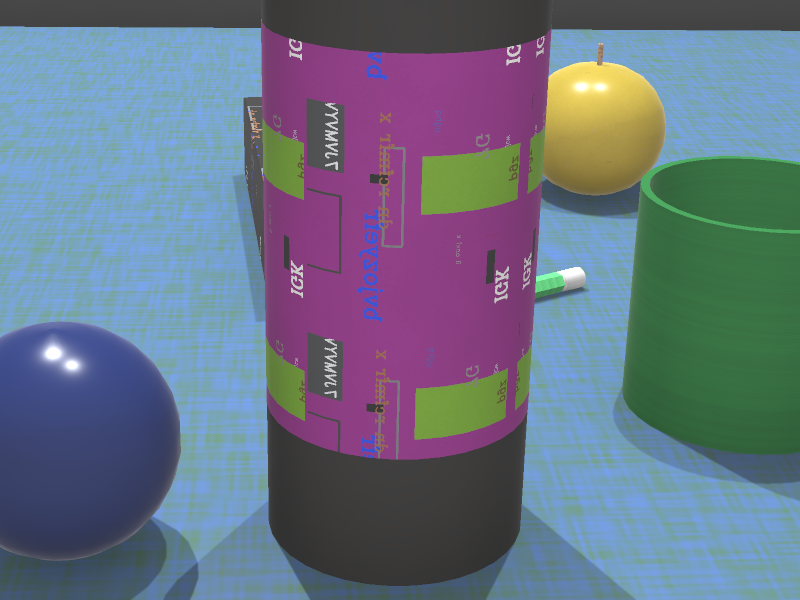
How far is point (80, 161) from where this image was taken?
76.0cm

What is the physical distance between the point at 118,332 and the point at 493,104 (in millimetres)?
247

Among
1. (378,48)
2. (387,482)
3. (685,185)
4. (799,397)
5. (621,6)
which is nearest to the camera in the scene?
(378,48)

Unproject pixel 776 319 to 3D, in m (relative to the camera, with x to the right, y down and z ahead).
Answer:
(0.119, 0.006, 0.464)

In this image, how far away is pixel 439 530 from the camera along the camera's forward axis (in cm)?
40.3

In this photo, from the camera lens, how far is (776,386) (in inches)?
18.64

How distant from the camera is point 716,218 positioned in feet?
1.749

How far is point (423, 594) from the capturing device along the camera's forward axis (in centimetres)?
40.4

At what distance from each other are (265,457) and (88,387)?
100mm

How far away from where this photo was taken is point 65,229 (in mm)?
666

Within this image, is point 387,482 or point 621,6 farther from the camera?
point 621,6

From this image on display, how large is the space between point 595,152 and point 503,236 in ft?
1.064

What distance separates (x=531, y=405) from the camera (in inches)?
20.18

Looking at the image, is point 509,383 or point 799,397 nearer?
point 509,383

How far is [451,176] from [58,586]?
15.8 centimetres

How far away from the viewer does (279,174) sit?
0.380 meters

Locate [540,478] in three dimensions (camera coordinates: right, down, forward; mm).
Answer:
(45, 57, 465)

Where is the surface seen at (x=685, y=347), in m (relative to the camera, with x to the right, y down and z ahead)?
(0.093, 0.016, 0.479)

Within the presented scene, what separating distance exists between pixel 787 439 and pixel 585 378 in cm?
8.1

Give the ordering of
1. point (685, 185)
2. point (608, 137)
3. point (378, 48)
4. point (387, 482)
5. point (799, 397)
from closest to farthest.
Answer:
point (378, 48)
point (387, 482)
point (799, 397)
point (685, 185)
point (608, 137)

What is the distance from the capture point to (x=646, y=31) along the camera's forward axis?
3.546 feet

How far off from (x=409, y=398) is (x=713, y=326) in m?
0.131
